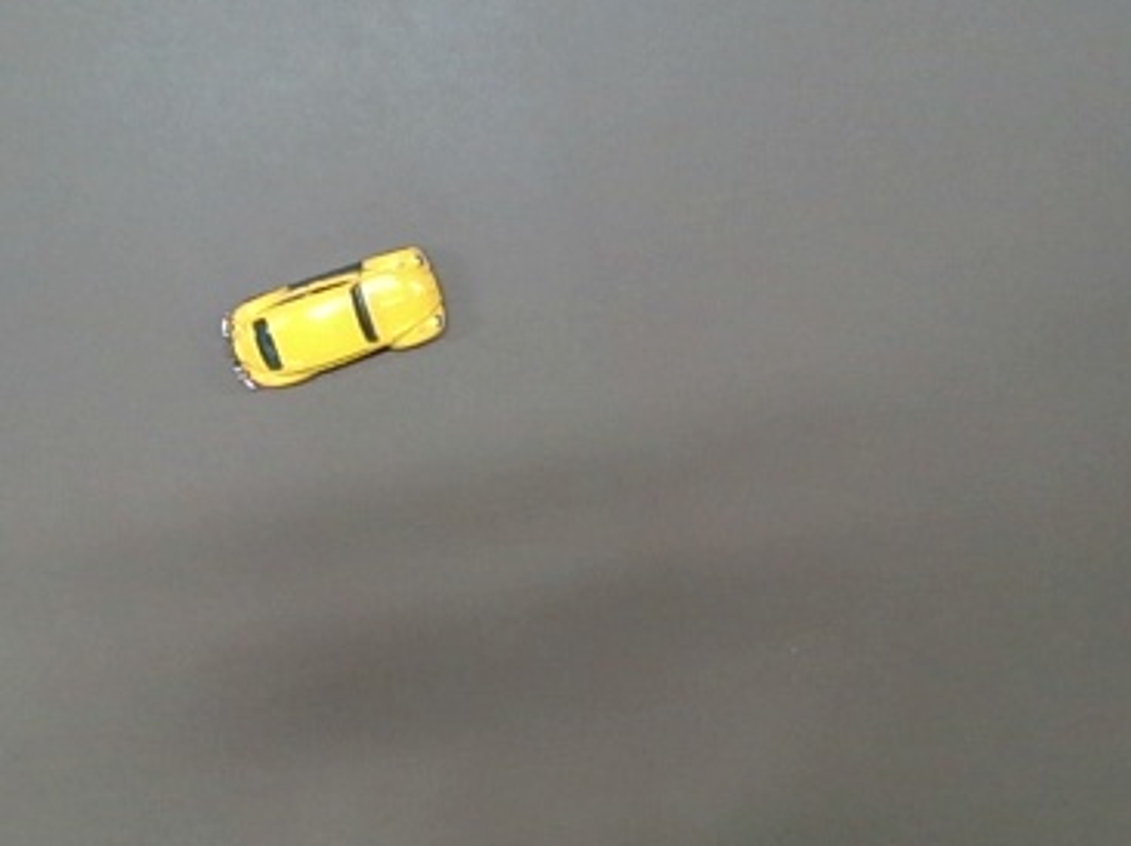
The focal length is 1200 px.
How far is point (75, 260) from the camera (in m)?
0.602
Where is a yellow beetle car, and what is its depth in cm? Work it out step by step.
Location: (326, 322)
Edges: (233, 355), (438, 287)
Size in the image = √((438 − 233)² + (355 − 287)²) = 216 px
Physical size ≈ 10.7 cm
Depth = focal length × physical size / size in the image = 1200 × 10.7 / 216 = 59.4 cm
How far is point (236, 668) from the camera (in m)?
0.648
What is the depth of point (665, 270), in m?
0.610
